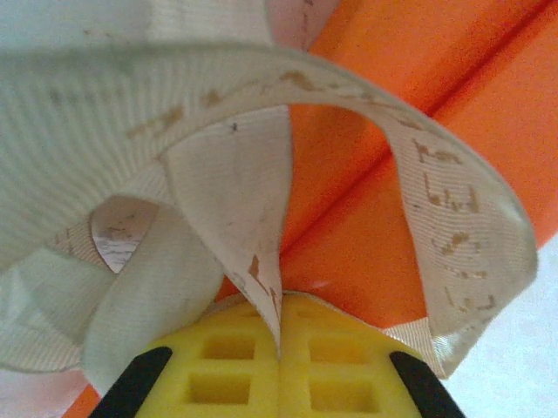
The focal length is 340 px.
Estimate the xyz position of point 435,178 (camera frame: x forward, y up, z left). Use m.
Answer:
(0.073, 0.006, -0.034)

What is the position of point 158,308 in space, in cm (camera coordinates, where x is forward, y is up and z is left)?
(7.3, -2.2, 2.6)

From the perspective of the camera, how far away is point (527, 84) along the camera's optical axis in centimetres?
7.3

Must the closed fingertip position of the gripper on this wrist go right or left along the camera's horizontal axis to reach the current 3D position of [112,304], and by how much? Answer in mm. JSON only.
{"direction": "left", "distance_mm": 37}

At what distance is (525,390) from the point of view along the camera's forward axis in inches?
19.69

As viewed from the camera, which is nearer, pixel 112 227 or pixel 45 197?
pixel 45 197

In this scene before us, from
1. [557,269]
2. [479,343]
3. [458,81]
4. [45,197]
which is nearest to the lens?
[45,197]

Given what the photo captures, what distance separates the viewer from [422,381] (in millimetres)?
55

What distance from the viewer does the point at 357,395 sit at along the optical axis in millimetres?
60

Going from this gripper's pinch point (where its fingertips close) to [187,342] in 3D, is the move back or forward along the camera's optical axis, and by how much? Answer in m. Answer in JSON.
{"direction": "back", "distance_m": 0.029}

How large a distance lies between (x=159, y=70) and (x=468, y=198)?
0.066 metres

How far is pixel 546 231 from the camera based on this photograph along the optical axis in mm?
85

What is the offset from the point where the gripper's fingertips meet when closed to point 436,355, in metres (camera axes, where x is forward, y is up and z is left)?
(0.002, -0.013, -0.045)

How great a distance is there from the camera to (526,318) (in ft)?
1.666

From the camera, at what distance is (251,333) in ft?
0.233

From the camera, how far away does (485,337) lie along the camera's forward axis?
538 millimetres

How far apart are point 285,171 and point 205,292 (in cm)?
3.2

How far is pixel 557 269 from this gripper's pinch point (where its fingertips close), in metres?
0.572

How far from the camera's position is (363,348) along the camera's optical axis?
0.066m

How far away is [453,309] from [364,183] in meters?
0.042

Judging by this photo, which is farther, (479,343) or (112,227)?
(479,343)

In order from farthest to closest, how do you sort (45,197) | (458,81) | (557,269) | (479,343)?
(479,343) > (557,269) > (458,81) > (45,197)

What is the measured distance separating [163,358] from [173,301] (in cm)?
1.4

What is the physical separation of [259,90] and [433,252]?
0.186 feet

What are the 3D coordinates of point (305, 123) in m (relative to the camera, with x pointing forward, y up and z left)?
(0.074, 0.018, -0.006)

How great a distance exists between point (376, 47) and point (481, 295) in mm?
64

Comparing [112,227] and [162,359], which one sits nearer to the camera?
[162,359]
